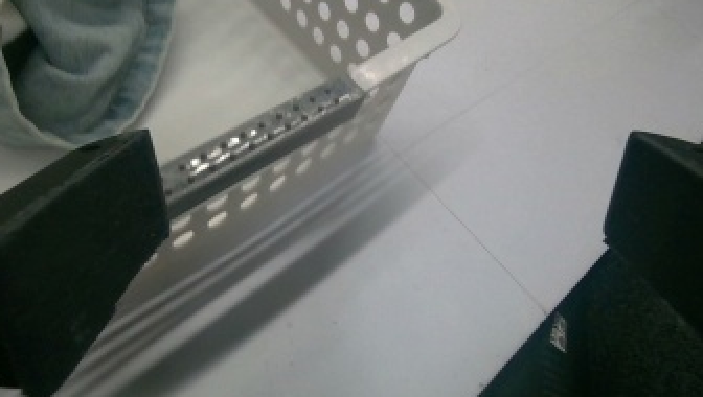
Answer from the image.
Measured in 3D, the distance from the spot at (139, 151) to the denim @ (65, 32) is 5.6 in.
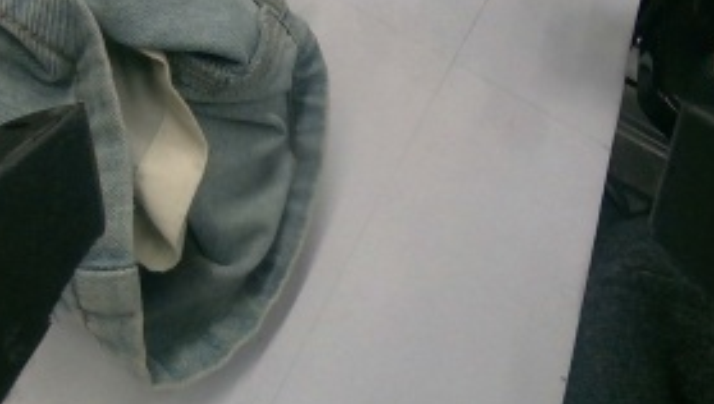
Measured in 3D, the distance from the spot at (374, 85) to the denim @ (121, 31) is 6.9 in.
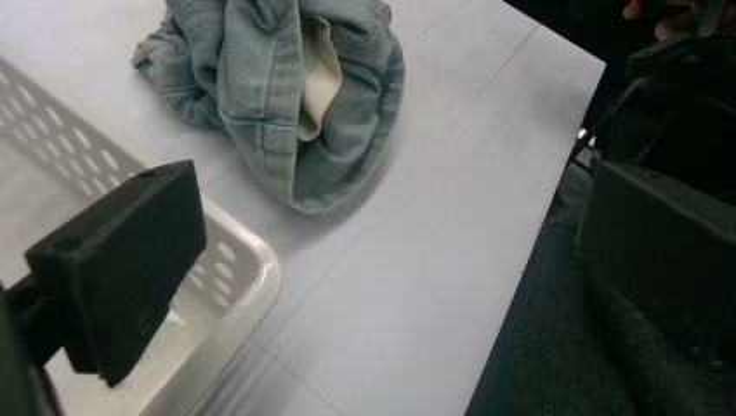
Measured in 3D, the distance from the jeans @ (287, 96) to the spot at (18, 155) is 6.0 in.
